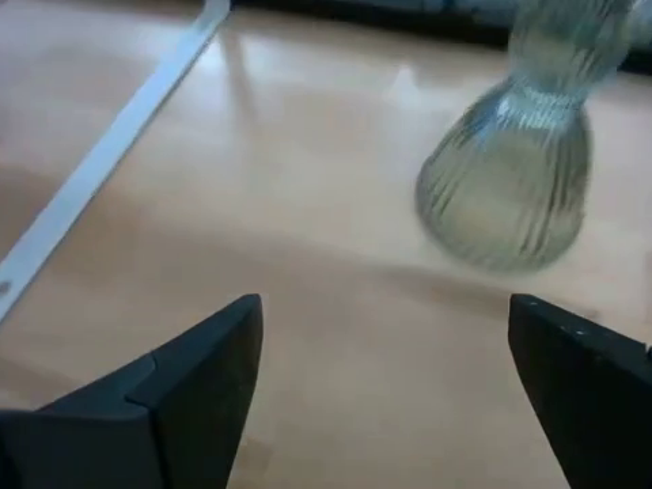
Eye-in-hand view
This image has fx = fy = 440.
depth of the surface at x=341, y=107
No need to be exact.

22 cm.

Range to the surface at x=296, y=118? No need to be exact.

22 cm.

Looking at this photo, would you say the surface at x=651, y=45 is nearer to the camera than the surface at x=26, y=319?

No.

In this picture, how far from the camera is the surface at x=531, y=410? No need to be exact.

14 cm.

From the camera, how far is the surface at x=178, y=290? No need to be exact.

17 cm.

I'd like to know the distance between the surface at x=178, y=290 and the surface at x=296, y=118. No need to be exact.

10 cm.

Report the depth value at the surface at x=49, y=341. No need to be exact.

16 cm.

